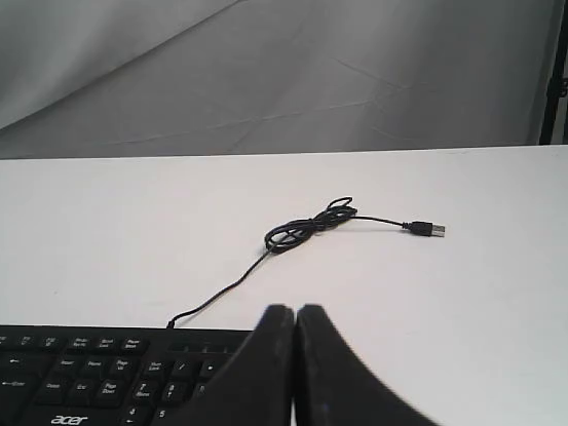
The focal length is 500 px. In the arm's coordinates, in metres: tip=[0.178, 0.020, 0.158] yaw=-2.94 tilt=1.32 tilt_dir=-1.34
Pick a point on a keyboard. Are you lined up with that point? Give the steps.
Keyboard: at (74, 394)
Where the gripper would land if lowered vertically: below the image
Offset right in the image: about -0.149 m
Offset up in the image: about 0.128 m
Image right, in the arm's axes = (cos(yaw), sin(yaw)) = (cos(-2.94), sin(-2.94)) = (-0.980, -0.200)
Image up, in the arm's axes = (-sin(yaw), cos(yaw)) = (0.200, -0.980)
Move = offset right * image right + offset up * image up = -0.149 * (-0.980, -0.200) + 0.128 * (0.200, -0.980) = (0.172, -0.096) m
Goal = tip + move = (0.178, 0.020) + (0.172, -0.096) = (0.350, -0.076) m
Distance to move = sqrt(0.172^2 + (-0.096)^2) = 0.197 m
Lined up (within 0.02 m)? 0.197 >= 0.02, so no
